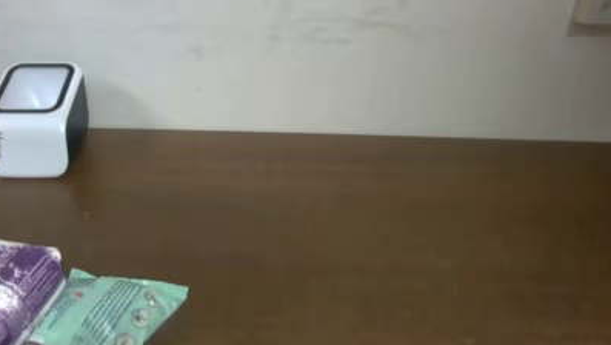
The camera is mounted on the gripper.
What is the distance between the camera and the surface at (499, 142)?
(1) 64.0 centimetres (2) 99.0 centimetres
(1)

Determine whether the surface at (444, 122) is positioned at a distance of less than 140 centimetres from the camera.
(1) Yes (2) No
(1)

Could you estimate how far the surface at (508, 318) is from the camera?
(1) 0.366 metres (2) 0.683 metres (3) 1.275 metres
(1)

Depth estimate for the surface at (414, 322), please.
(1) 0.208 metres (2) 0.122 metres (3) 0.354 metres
(3)

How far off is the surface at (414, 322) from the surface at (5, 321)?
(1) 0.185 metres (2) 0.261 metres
(2)

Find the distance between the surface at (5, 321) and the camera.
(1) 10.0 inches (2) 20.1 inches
(1)

